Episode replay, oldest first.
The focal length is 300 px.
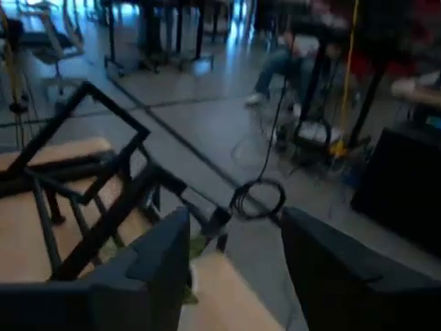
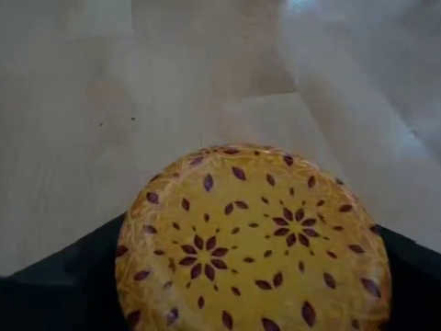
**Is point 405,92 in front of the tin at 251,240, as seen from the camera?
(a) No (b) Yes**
(a) No

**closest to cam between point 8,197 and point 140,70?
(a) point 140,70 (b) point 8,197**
(b) point 8,197

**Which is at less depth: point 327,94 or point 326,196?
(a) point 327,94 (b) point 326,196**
(b) point 326,196

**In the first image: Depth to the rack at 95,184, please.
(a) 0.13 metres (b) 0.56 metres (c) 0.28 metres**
(b) 0.56 metres

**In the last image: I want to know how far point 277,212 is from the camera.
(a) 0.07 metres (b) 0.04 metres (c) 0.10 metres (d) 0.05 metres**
(a) 0.07 metres

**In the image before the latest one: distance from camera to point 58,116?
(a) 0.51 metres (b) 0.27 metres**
(a) 0.51 metres

